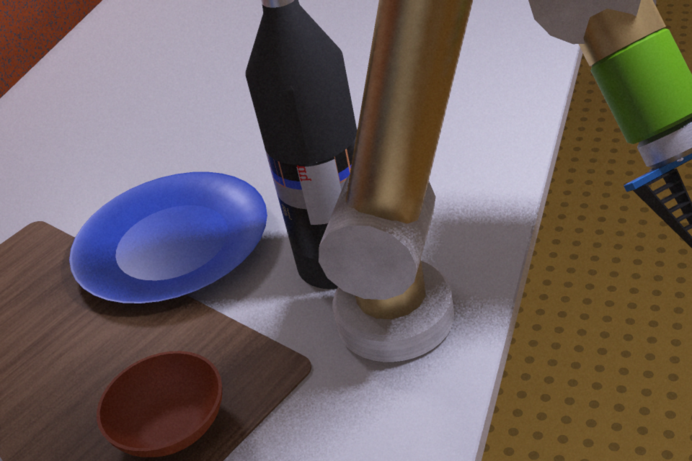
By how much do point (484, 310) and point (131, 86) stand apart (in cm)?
69.3

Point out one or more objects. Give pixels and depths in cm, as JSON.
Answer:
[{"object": "plate", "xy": [168, 237], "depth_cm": 103.5}]

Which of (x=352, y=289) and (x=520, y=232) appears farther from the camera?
(x=520, y=232)

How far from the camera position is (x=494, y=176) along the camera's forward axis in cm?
103.3

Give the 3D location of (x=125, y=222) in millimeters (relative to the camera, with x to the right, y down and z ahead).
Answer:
(-251, -9, 1064)

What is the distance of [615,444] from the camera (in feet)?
5.718

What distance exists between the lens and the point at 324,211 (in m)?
0.872

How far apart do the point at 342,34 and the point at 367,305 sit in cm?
62.2

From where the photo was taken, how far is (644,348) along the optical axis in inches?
75.10

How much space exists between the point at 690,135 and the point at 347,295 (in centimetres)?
33.5

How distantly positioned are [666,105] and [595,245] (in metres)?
1.501

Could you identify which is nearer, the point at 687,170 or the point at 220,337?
the point at 220,337

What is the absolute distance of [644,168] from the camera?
92.70 inches

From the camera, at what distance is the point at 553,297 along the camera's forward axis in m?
2.063

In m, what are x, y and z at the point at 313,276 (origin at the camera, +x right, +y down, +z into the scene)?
(-0.032, 0.046, 0.932)

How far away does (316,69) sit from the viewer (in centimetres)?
79.0

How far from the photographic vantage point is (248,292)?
953 mm

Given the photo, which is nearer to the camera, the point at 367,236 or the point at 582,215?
the point at 367,236
